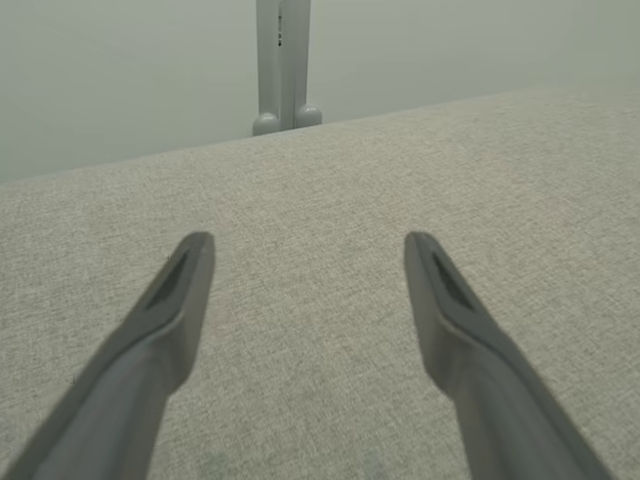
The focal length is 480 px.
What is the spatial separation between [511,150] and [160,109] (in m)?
0.435

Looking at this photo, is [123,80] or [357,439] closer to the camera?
[357,439]

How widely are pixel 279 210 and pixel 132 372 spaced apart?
0.189 metres

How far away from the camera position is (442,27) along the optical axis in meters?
0.726

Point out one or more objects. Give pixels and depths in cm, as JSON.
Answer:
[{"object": "grey post", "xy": [281, 3], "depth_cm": 59.7}]

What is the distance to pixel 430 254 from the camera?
10.0 cm

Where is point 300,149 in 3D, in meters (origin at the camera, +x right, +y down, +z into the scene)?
(-0.013, -0.063, 0.329)

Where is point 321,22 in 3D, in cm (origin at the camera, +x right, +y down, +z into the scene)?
(0.2, -29.7, 63.8)

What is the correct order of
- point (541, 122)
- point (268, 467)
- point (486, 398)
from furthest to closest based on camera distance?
point (541, 122) → point (268, 467) → point (486, 398)

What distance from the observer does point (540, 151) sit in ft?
1.097

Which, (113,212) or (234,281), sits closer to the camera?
(234,281)

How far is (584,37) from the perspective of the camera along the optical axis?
2.827 ft

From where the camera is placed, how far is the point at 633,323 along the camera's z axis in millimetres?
205

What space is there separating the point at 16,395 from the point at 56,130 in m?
0.475

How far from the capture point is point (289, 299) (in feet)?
0.658

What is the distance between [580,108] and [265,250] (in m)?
0.347

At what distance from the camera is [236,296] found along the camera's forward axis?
0.657ft

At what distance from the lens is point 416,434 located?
0.517ft
